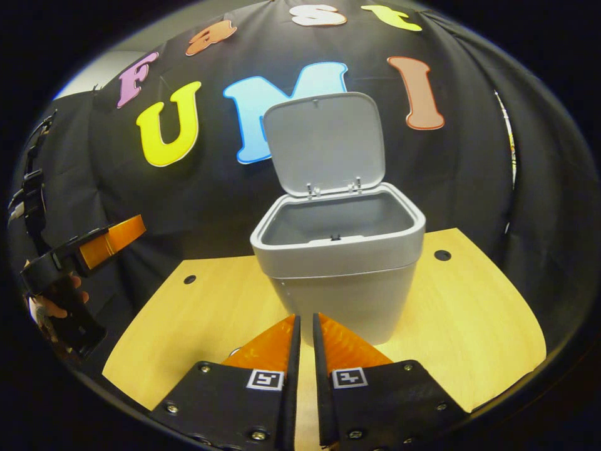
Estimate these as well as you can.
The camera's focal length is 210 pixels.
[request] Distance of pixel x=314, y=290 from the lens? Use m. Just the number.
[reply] 0.228
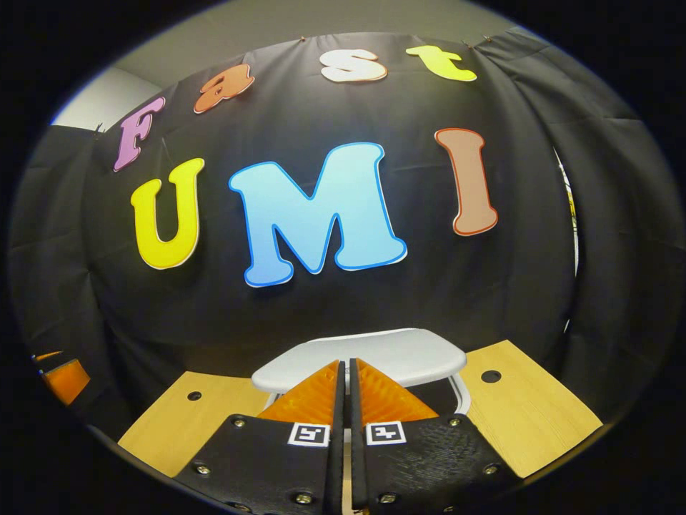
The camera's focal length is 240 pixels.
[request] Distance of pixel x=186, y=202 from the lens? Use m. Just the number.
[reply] 0.463
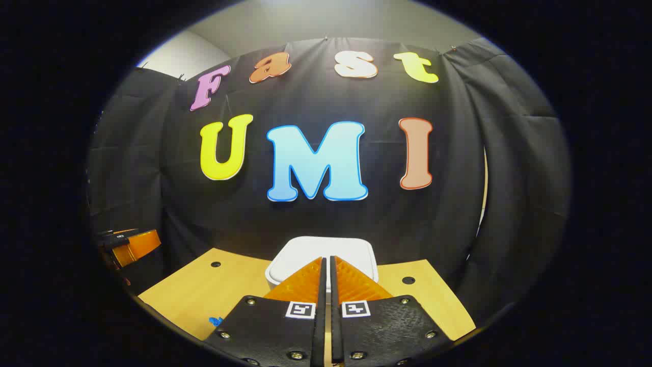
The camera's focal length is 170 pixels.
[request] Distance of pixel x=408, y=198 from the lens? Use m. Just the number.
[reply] 0.546
